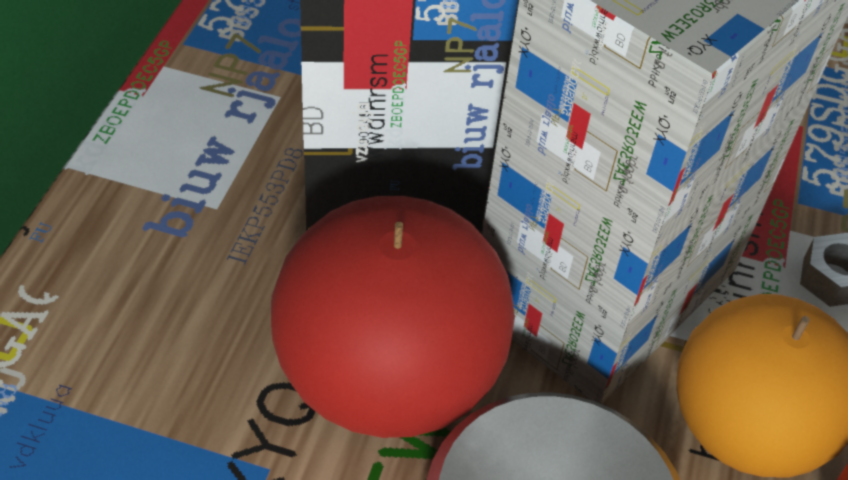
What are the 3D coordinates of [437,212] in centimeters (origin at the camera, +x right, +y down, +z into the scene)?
(0.5, -0.9, 38.4)

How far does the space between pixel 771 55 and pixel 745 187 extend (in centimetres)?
8.0

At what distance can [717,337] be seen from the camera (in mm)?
386

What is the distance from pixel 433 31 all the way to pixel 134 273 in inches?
6.33

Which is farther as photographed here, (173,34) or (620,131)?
(173,34)

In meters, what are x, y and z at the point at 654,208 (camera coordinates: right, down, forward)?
(0.068, -0.009, 0.341)

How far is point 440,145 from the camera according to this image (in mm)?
417

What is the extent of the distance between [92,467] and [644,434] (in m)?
0.189

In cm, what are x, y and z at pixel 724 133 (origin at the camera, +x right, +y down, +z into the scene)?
(8.8, -3.1, 33.7)

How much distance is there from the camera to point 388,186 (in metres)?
0.432

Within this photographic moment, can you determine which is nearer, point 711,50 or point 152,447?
point 711,50

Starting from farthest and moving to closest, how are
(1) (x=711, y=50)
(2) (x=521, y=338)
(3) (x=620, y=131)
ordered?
1. (2) (x=521, y=338)
2. (3) (x=620, y=131)
3. (1) (x=711, y=50)

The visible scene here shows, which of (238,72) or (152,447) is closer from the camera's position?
(152,447)

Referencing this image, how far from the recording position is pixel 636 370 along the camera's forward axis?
1.428 ft

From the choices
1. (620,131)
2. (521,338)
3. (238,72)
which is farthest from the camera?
(238,72)

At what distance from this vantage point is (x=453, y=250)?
37.1 cm

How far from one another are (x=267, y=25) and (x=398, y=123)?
0.550 feet

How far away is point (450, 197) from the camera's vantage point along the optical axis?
43.9cm

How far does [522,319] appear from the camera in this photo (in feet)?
1.399

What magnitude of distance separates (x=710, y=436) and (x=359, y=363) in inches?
4.85

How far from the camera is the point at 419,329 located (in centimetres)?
35.7

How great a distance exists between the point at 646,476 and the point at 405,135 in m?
0.144

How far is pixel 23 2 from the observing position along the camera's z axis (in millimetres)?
1466
